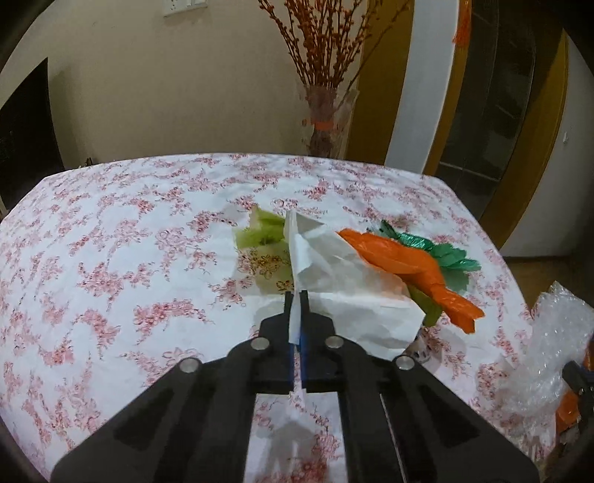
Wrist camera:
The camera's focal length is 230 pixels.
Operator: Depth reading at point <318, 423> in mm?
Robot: around 119 millimetres
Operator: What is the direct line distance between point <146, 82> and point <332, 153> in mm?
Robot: around 734 millimetres
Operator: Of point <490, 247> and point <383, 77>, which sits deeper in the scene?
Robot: point <383, 77>
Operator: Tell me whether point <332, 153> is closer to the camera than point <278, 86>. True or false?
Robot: true
